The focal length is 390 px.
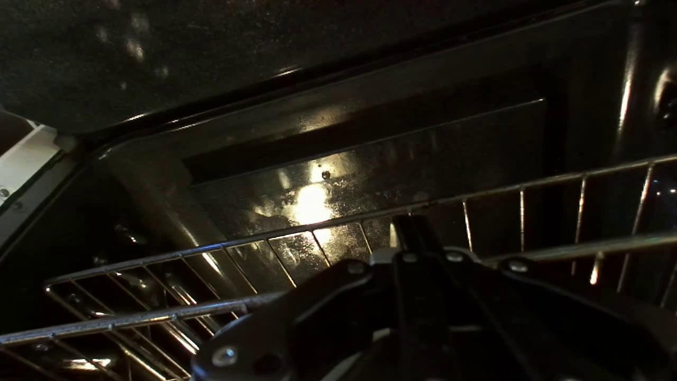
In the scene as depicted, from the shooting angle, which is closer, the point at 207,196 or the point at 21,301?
the point at 21,301

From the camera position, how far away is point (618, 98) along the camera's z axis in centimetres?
38.5

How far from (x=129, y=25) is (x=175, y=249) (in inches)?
13.58

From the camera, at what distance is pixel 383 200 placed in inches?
19.33

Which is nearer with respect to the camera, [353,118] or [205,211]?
[353,118]

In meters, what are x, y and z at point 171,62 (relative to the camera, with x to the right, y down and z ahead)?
(-0.141, -0.109, 0.323)

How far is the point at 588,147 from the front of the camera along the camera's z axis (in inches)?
16.93

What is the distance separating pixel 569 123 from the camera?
1.366 ft

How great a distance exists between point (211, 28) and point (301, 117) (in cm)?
15.4

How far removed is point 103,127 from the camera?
0.41 meters

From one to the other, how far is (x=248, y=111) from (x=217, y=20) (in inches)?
5.79

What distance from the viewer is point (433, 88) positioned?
0.40 meters

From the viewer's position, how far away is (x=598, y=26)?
1.161ft

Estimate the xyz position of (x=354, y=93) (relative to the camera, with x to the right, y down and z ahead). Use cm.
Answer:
(1.3, -10.4, 40.7)

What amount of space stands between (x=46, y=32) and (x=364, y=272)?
291 mm

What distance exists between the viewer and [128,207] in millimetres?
484

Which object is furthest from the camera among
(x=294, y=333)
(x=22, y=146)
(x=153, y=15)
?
(x=22, y=146)

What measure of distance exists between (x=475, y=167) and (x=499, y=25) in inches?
6.10

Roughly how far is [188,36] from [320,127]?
17.5cm

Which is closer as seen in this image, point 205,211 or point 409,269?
point 409,269

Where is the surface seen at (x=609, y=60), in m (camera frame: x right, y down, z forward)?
(0.255, -0.126, 0.369)

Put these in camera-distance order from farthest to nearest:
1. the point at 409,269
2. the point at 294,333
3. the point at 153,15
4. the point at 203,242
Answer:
the point at 203,242
the point at 153,15
the point at 409,269
the point at 294,333

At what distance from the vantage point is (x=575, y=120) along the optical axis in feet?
1.36
